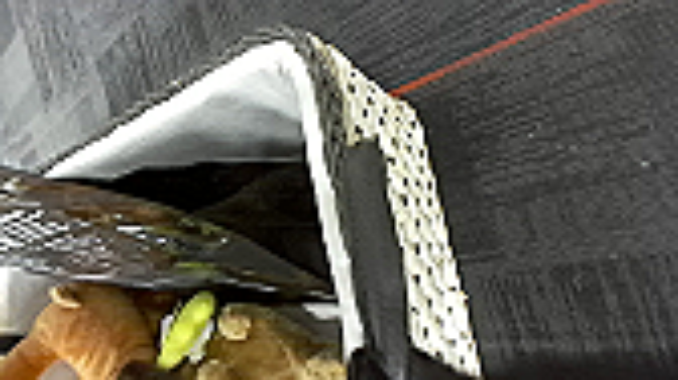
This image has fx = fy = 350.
Distance between the spot at <575, 220> and the spot at <526, 155> please
In centimeters, please.
8.4 cm

Does the camera see the spot at <139, 18> at a greater distance than the spot at <474, 293>?
yes

How far away from the viewer does the spot at <232, 34> sit (centimeters)?
59.7 cm

Find the distance between the spot at <486, 82> and the spot at <474, 293>. In centimeters, please.
25.3 cm

